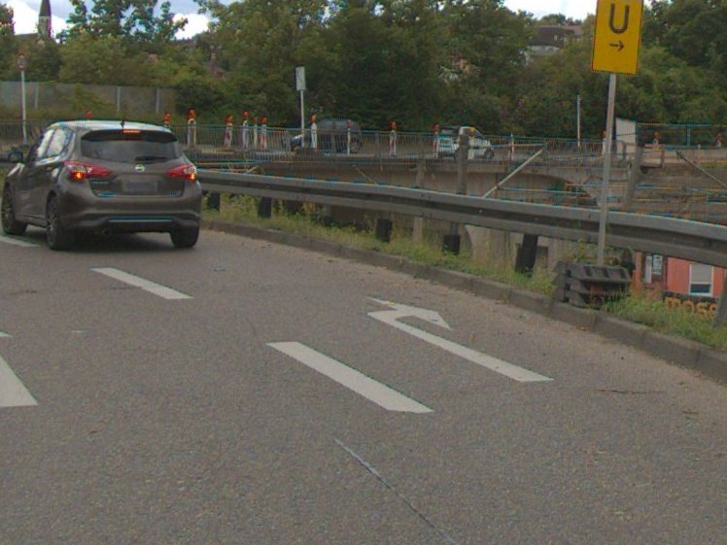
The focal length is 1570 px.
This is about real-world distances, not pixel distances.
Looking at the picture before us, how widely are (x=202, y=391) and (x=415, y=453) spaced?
217cm

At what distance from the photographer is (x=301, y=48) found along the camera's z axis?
261 ft

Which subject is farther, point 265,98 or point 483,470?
point 265,98

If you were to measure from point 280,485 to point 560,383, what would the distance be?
3.09m

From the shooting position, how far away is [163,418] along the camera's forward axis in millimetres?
8663

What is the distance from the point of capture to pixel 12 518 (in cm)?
662

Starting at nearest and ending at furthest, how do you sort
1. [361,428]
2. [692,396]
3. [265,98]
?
[361,428], [692,396], [265,98]

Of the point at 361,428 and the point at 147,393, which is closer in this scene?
the point at 361,428

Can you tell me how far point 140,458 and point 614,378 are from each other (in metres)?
3.43

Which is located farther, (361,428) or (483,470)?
(361,428)

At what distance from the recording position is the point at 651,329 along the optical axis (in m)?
11.3

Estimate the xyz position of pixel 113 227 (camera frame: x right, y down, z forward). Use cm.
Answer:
(-289, -50, 1865)

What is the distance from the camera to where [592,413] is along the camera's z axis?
869 centimetres

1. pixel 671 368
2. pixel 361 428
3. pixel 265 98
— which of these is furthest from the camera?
pixel 265 98

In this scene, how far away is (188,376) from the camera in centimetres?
1007

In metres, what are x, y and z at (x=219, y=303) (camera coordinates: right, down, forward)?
(-1.27, 0.25, 14.18)

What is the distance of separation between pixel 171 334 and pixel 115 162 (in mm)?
7019

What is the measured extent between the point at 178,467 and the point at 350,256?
11311 mm

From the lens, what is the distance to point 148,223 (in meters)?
18.7

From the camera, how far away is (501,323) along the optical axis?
500 inches

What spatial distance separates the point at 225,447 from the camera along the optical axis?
26.0 ft

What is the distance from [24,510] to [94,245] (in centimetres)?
1410

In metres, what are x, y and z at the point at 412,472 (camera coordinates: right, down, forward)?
(0.23, 0.86, 7.18)
